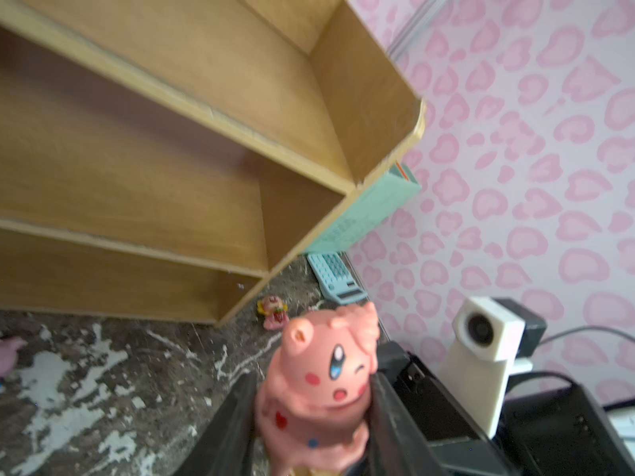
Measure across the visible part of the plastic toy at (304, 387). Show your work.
Physical size ~ 3.4 cm
Endpoints: (261, 384), (371, 392)
Size in pixels = sqrt((371 - 261)**2 + (392 - 384)**2) = 110 px
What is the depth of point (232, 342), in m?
0.436
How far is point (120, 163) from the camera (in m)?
0.281
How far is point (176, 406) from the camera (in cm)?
34.6
